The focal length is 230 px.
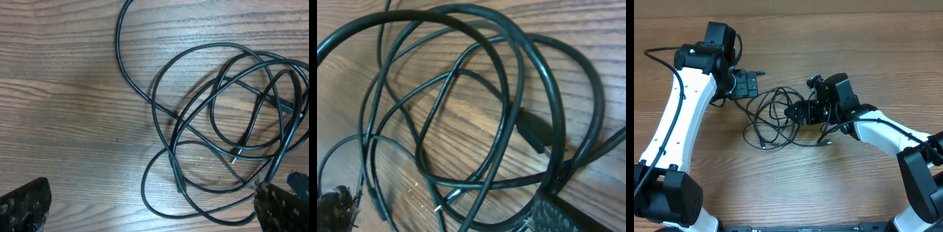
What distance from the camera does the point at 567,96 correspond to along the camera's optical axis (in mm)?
142

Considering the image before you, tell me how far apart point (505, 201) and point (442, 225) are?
0.058 metres

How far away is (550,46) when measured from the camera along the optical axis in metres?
0.151

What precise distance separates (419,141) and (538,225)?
0.407 feet

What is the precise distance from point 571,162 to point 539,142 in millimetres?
19

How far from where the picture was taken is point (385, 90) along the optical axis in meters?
0.244

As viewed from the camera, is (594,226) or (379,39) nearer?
(594,226)

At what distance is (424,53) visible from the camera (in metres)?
0.216

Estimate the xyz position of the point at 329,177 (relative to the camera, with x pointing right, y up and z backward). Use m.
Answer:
(-0.196, -0.084, -0.291)

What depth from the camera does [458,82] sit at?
0.619ft

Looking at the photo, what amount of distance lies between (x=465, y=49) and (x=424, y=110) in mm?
67

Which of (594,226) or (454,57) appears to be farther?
(454,57)

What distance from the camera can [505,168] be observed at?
156 millimetres

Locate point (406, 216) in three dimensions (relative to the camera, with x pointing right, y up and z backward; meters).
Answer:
(-0.059, -0.092, -0.200)

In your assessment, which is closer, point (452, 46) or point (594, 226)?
point (594, 226)

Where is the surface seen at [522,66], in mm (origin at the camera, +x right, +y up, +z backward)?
(33, 33, -153)

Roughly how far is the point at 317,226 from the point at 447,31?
179 millimetres

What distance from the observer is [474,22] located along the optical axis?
7.32 inches

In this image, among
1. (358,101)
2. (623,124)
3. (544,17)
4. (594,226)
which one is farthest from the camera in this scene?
(358,101)

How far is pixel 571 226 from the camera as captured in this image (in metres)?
0.070

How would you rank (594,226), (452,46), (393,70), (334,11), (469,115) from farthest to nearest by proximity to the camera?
(334,11) → (393,70) → (452,46) → (469,115) → (594,226)

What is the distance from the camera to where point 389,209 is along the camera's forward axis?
21.4cm

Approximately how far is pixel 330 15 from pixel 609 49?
1.381ft
